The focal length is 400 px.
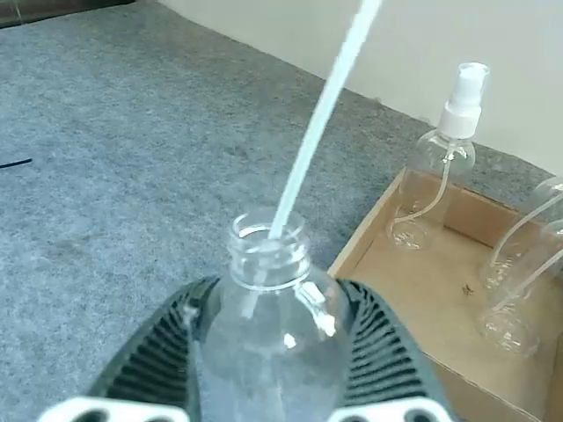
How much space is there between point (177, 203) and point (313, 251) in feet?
0.394

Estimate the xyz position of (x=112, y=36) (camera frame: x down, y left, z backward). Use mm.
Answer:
(-246, 253, -560)

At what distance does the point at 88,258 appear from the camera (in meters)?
0.280

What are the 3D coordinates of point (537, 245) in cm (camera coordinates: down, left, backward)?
(2.4, -16.8, -27.2)

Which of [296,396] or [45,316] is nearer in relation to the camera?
[296,396]

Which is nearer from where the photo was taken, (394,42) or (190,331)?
(190,331)

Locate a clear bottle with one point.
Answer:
(274,344)

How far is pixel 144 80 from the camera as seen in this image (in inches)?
18.71

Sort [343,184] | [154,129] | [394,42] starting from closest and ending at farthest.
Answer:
[343,184] < [154,129] < [394,42]

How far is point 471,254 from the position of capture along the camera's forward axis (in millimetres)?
319

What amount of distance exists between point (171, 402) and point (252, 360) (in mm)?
23

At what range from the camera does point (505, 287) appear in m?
0.297

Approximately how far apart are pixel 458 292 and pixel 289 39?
40.2 centimetres

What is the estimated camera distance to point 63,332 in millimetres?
239

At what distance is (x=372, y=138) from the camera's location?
0.433m

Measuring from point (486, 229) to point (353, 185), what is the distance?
0.388ft

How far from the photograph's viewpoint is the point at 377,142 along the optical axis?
1.406 ft

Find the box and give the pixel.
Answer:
(378, 229)

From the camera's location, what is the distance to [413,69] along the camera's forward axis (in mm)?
451
